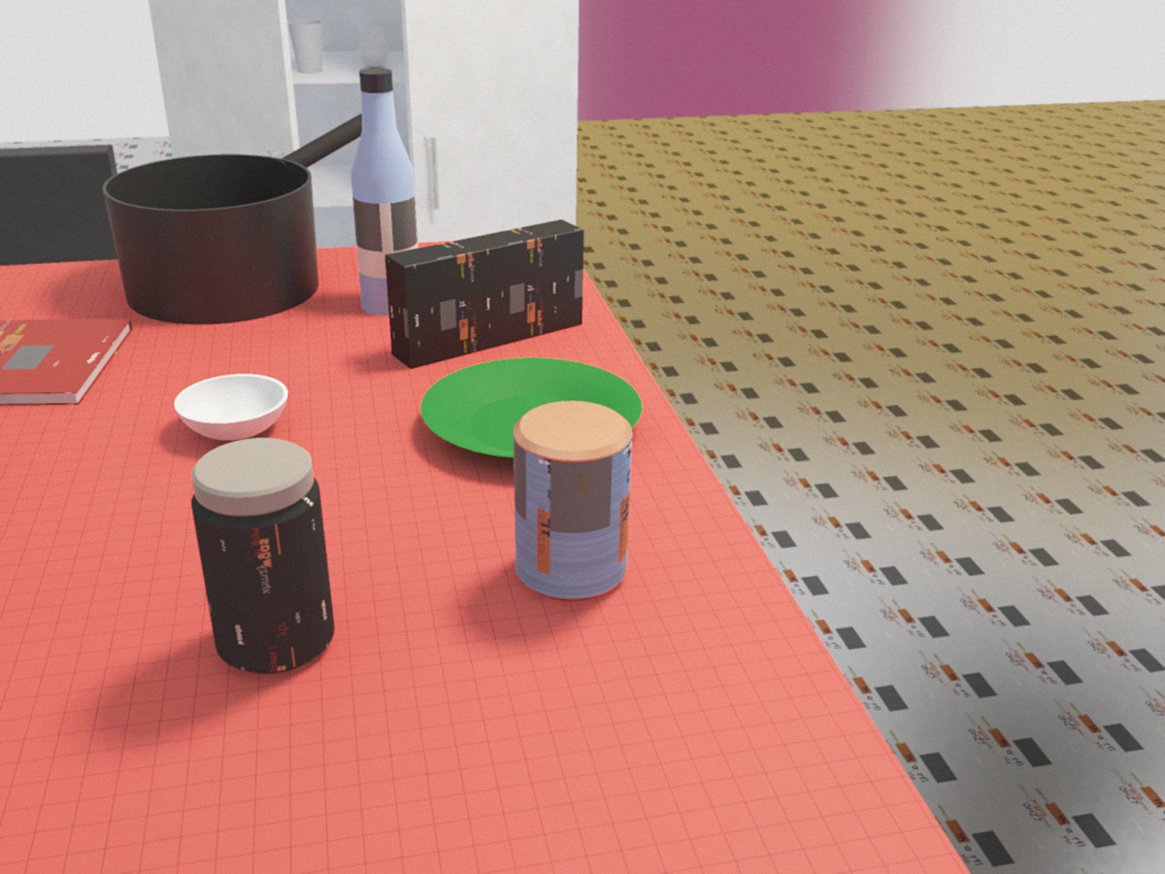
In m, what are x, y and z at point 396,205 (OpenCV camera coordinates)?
(-0.177, -0.220, 1.100)

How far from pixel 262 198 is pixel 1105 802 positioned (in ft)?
4.84

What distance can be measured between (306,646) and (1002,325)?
3066mm

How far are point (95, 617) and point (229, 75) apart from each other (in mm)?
1724

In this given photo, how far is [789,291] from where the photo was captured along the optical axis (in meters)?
3.58

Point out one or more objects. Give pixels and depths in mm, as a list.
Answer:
- bottle (381, 190): 1089 mm
- jar (263, 554): 628 mm

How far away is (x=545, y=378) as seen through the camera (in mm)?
1001

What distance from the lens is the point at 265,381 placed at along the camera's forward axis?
956mm

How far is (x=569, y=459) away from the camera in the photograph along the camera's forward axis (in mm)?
686

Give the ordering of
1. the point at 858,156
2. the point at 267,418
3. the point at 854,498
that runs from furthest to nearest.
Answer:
the point at 858,156
the point at 854,498
the point at 267,418

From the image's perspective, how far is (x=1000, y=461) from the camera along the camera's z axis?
2.66 meters

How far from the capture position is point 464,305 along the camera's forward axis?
1.05 meters

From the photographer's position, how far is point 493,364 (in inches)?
39.54

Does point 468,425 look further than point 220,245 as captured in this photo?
No

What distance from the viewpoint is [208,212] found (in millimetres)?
1070

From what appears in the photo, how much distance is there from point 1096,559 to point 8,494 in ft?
6.80

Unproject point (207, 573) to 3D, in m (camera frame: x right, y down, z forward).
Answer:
(-0.210, 0.076, 0.646)

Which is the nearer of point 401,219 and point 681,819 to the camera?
point 681,819
